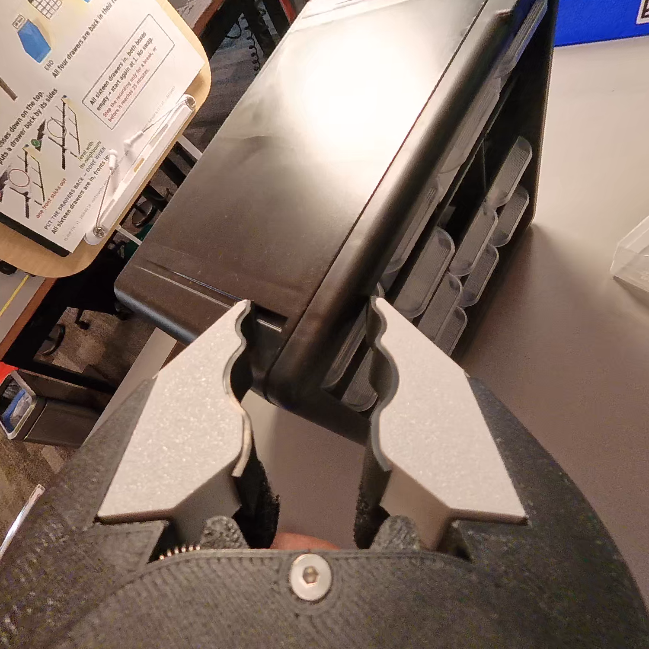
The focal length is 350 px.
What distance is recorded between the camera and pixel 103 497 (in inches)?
2.42

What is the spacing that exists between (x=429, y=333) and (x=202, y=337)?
17.4 centimetres

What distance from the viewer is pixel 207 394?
86mm

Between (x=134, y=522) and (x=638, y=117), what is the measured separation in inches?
19.58

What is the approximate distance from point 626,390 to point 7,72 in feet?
1.937

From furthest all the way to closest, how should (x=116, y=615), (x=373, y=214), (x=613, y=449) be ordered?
(x=613, y=449) > (x=373, y=214) > (x=116, y=615)

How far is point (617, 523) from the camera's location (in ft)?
0.758

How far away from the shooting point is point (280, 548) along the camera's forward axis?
0.308 m

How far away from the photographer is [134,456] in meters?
0.069

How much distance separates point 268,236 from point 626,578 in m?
0.158

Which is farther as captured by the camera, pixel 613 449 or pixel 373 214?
pixel 613 449

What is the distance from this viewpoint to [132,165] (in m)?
0.407

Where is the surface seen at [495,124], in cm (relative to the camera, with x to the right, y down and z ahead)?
(12.0, -14.0, 26.0)

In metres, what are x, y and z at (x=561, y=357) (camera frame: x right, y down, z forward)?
(0.189, 0.028, 0.289)

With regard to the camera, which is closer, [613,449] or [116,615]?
[116,615]

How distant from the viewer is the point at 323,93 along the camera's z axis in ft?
0.665

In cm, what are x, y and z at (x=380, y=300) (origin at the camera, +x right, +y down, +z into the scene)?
(2.0, -0.9, 13.2)

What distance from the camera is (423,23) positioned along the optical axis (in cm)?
19.1

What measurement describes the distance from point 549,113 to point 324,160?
35.9 centimetres

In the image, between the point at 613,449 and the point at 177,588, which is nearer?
the point at 177,588

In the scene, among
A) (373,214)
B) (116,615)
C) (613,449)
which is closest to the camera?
(116,615)

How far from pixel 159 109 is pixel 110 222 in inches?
5.79

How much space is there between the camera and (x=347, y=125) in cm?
18.0
